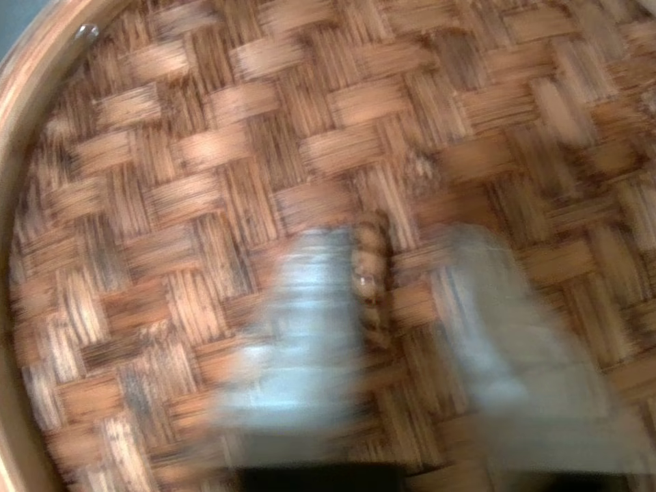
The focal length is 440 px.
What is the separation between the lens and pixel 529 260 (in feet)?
0.441

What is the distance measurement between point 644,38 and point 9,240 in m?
0.216

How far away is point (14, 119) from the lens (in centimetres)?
14.5

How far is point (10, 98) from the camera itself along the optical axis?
145 millimetres

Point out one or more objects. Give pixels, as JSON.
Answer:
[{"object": "bamboo steamer lid", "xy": [191, 171]}, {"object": "small twisted knot", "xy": [369, 273]}]

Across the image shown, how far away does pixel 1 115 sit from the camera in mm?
145

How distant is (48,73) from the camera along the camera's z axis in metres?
0.147

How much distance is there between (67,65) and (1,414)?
113mm

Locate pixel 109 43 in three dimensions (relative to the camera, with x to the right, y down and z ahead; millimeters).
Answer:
(-73, -68, 151)

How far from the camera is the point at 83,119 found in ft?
0.499

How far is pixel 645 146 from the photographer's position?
0.429ft

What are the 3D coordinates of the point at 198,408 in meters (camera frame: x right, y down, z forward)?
(-0.042, 0.053, 0.145)

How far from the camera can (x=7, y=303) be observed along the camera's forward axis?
150 mm

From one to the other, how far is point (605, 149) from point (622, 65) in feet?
0.091
